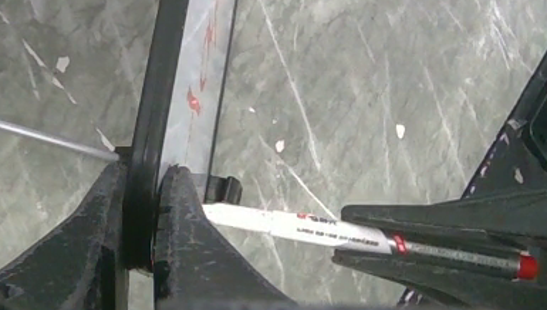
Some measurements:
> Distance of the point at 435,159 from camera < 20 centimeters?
no
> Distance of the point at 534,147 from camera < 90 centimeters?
yes
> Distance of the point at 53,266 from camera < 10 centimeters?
yes
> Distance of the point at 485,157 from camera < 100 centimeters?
yes
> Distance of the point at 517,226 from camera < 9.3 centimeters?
no
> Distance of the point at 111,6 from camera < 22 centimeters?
no
